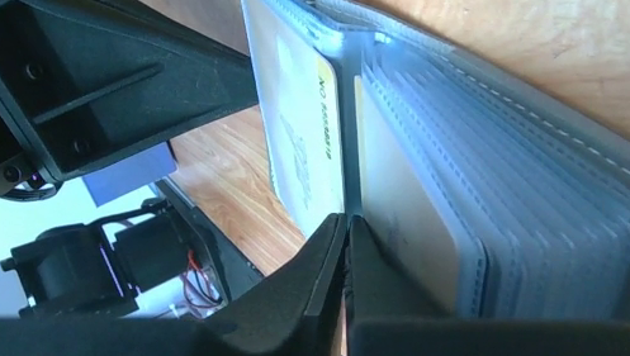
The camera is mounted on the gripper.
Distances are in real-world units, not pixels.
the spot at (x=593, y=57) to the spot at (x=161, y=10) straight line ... 10.7 inches.
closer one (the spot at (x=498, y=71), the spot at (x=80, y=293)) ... The spot at (x=498, y=71).
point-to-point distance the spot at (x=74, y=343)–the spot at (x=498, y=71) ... 3.1 inches.
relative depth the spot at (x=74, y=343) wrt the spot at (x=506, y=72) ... -2.2 inches.
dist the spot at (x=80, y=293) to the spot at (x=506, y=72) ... 18.0 inches.
